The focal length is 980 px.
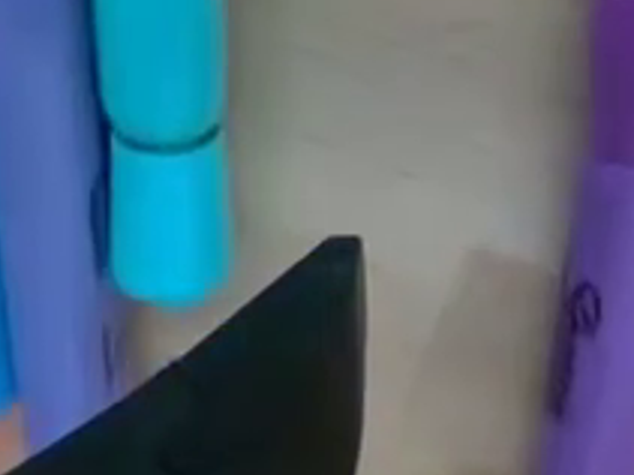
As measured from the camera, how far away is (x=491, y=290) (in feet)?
0.499

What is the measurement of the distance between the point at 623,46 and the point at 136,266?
2.92 inches

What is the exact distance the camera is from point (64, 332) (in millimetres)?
155

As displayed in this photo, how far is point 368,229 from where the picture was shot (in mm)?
151

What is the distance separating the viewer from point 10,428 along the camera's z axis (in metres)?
0.191

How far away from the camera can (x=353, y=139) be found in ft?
0.471

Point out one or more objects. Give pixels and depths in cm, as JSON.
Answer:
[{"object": "purple marker", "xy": [614, 293], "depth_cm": 13.4}]

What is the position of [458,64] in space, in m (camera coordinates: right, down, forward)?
(0.020, -0.024, 0.133)

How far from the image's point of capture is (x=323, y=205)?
0.495 ft

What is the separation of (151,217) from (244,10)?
31 mm

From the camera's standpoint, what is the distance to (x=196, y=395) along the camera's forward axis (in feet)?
0.241

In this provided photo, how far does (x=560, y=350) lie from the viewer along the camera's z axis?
148 mm

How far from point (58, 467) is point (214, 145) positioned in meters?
0.076

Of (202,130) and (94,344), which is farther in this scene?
(94,344)

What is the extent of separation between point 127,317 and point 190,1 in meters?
0.061

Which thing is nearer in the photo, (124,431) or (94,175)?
(124,431)

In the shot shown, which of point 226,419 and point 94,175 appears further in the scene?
point 94,175

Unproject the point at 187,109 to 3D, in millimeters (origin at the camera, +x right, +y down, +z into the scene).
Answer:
(-17, -17, 130)
